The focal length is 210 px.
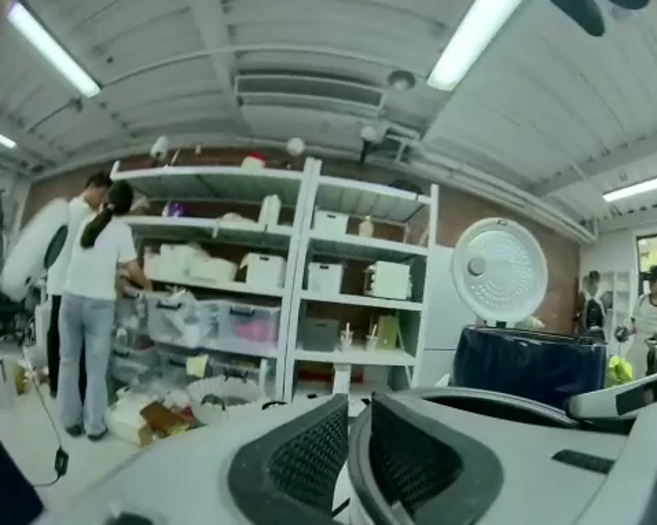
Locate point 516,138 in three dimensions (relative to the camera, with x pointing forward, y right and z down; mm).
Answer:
(1574, 1921, -1429)

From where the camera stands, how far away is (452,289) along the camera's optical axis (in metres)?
1.480

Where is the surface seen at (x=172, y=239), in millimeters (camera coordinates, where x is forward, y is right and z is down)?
(1970, -1622, -273)

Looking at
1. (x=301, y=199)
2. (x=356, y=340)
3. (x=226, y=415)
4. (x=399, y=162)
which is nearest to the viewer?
(x=226, y=415)

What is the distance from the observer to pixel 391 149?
2.126 metres

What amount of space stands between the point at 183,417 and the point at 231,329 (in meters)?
0.670

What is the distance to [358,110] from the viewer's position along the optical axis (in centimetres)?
165.9

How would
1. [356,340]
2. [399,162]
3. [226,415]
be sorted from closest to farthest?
1. [226,415]
2. [356,340]
3. [399,162]

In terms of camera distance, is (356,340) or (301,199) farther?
(356,340)

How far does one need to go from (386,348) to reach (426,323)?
411mm

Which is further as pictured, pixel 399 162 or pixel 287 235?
pixel 399 162

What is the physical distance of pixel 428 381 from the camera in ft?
4.507

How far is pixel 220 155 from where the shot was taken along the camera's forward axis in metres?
2.219

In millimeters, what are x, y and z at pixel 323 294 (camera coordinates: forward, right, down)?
(1415, -35, 220)

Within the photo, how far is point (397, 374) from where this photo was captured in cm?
163.2

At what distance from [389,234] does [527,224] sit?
2.291 metres

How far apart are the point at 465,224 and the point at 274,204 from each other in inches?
84.56

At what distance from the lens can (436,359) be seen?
4.591ft

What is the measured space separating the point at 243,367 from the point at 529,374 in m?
1.489

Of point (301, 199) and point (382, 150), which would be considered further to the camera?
point (382, 150)

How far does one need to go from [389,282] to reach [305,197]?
856 millimetres

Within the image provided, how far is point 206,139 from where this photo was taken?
212.9 centimetres

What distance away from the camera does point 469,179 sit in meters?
2.006
